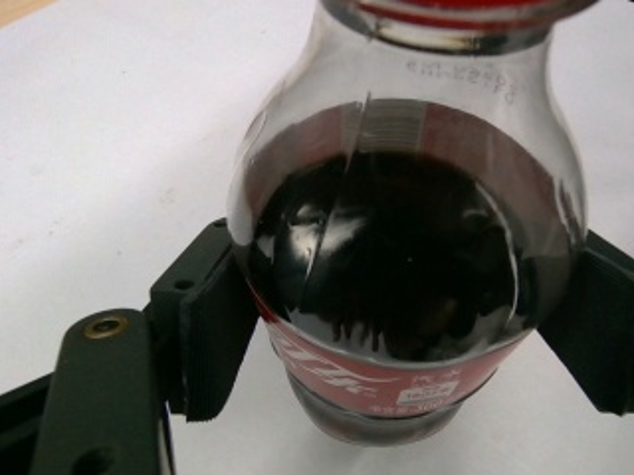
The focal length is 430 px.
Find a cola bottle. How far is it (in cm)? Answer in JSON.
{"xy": [409, 194], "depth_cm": 6.8}
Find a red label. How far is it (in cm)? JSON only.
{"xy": [377, 390], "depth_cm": 8.5}
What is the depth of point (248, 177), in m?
0.080
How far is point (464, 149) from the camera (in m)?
0.067
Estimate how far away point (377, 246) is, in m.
0.069
